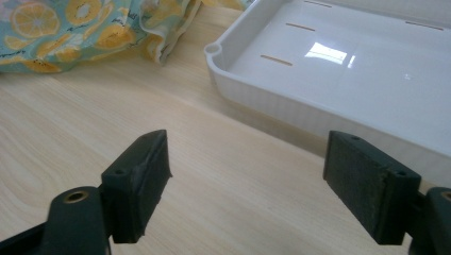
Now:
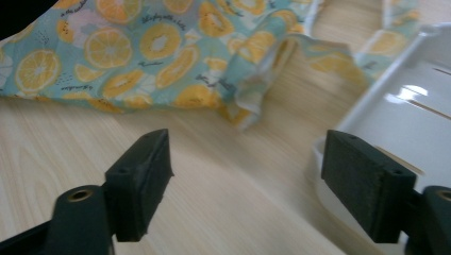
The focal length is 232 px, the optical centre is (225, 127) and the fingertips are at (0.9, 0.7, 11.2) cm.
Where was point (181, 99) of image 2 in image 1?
[102, 38]
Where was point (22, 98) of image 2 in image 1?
out of view
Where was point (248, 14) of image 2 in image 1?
out of view
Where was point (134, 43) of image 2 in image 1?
[60, 13]
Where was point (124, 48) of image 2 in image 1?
[51, 19]
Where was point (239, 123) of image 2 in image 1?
[156, 55]
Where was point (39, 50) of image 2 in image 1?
out of view
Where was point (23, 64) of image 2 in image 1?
out of view
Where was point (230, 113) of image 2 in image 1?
[149, 50]
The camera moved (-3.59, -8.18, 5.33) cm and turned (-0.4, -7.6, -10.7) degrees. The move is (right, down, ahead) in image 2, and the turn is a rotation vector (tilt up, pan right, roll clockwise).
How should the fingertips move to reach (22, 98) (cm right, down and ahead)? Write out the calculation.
Same point in image 1: out of view, so can't triangulate
Depth ≈ 24.3 cm
Right of the camera ≈ -21.4 cm
Down from the camera ≈ -3.1 cm
From the fingertips = (right, down, depth) - fingertips = (-21.4, -3.1, 24.3) - (0.9, 0.7, 11.2) = (-22.3, -3.8, 13.1) cm
Between the fingers? no
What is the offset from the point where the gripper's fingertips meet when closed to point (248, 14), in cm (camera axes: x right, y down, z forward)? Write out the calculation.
Same point in image 1: out of view, so can't triangulate
Depth ≈ 23.6 cm
Right of the camera = (x - centre x) * depth / focal length = (248 - 225) * 23.6 / 232 = 2.3 cm
Down from the camera = (y - centre y) * depth / focal length = (14 - 127) * 23.6 / 232 = -11.5 cm
From the fingertips = (right, down, depth) - fingertips = (2.3, -11.5, 23.6) - (0.9, 0.7, 11.2) = (1.4, -12.2, 12.4) cm
Between the fingers? no
